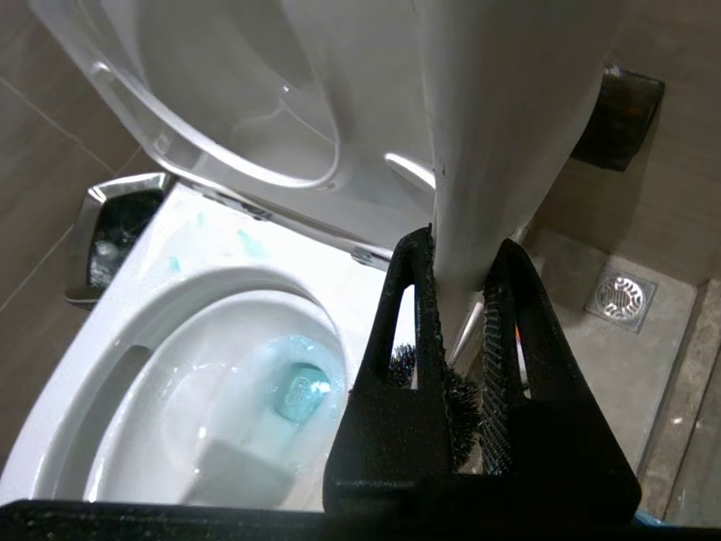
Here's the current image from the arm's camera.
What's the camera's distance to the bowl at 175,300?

58 cm

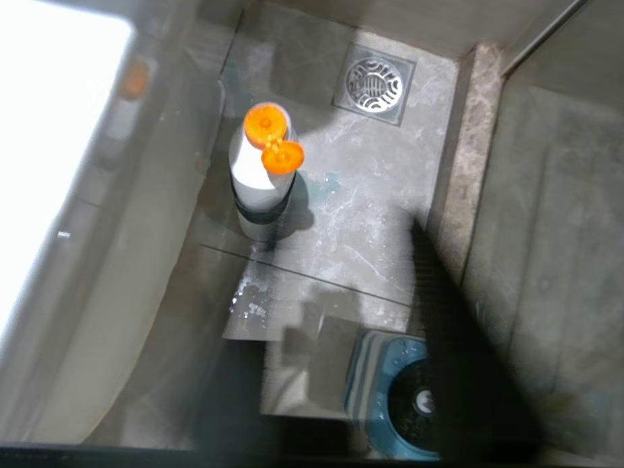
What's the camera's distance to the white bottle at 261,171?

34 cm

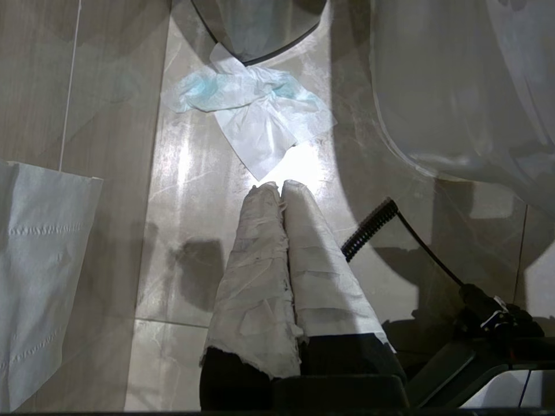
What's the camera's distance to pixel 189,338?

60 cm

